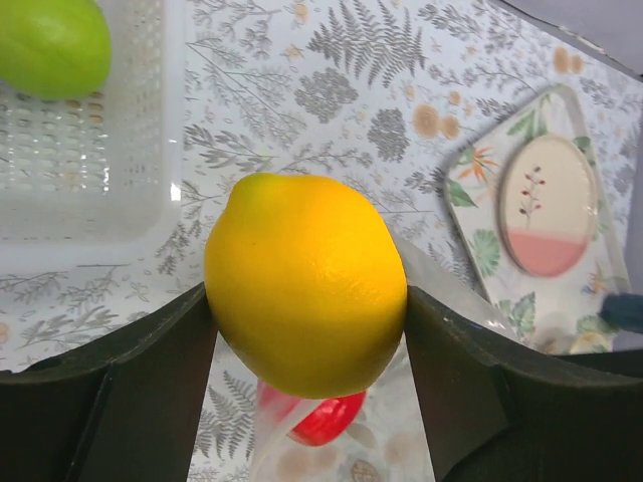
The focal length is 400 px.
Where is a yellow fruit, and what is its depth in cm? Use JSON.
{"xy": [304, 273], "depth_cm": 11.7}
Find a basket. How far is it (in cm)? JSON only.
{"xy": [90, 166], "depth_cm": 32.2}
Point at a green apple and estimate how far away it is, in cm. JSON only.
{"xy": [54, 40], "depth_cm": 24.0}
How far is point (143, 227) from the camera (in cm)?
25.0
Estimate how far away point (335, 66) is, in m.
0.419
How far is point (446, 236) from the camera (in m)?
0.508
